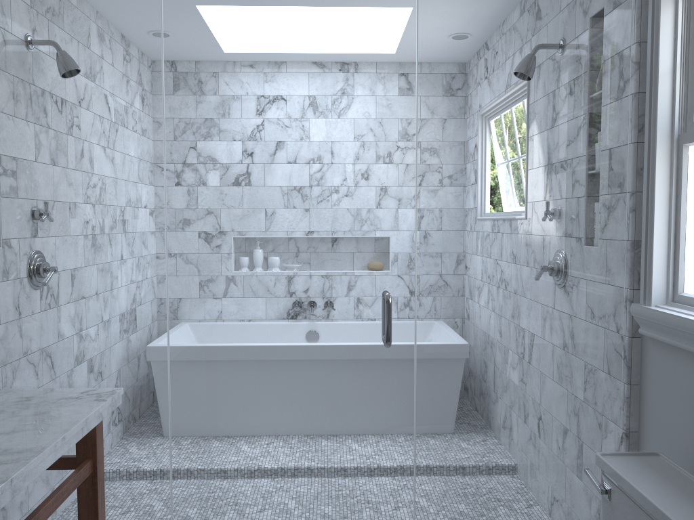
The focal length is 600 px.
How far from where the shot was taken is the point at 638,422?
2035mm

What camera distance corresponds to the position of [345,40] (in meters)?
6.87

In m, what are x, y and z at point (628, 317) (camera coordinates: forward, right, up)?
(2.02, 0.95, -0.19)

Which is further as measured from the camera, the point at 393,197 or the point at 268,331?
the point at 393,197

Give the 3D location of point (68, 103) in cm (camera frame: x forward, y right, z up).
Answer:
(558, -258, 146)

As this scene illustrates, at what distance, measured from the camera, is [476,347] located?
5.79 metres

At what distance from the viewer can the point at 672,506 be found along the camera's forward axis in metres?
1.43

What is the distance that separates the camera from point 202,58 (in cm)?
686

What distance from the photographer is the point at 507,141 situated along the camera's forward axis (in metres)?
6.30

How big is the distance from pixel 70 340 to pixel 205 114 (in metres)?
3.05

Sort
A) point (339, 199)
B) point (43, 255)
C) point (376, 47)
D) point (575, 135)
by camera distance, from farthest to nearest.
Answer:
point (376, 47), point (339, 199), point (575, 135), point (43, 255)

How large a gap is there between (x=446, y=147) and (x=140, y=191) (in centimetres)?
334

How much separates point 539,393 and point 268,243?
3.05 m

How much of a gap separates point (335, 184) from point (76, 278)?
2.75 meters

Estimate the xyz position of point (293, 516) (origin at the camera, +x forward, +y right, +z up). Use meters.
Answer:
(4.00, -0.35, -1.71)

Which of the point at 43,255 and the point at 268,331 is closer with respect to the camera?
the point at 43,255

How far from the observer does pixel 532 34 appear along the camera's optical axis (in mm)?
6098

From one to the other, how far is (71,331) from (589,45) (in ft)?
17.0

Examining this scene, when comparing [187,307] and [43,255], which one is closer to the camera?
[43,255]

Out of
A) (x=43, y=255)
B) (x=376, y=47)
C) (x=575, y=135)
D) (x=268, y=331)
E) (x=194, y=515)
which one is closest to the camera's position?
(x=194, y=515)

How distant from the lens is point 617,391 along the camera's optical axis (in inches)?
170

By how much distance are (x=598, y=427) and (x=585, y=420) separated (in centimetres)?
10

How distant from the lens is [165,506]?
421 cm
